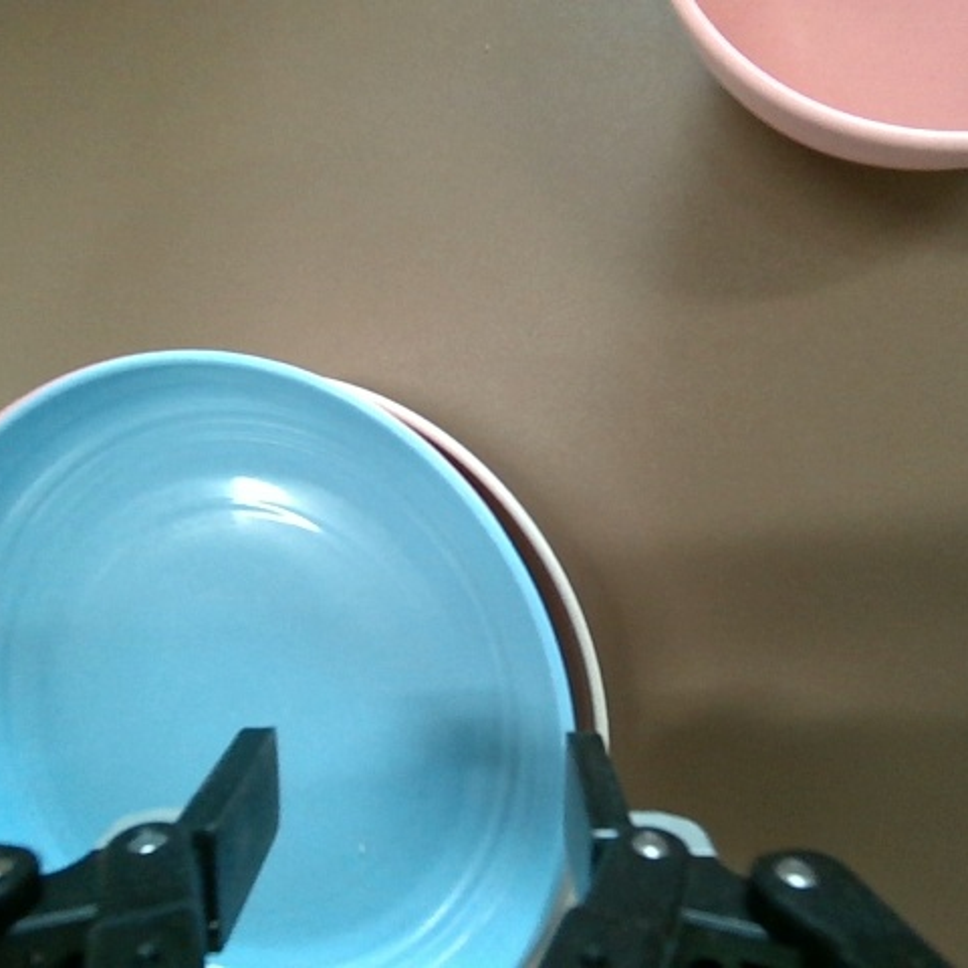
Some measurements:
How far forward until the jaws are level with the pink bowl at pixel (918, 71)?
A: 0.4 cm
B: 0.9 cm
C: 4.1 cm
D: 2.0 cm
C
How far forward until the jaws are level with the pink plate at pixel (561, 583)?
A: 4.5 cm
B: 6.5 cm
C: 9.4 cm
A
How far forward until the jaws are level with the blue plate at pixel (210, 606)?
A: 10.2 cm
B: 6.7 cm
B
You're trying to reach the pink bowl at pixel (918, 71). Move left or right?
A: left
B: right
B
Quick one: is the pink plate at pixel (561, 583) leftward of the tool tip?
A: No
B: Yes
A
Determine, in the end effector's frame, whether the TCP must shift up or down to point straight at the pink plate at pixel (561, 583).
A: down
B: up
B
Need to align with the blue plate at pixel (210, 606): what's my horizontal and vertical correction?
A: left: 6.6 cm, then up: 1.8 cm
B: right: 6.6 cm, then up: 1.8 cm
A
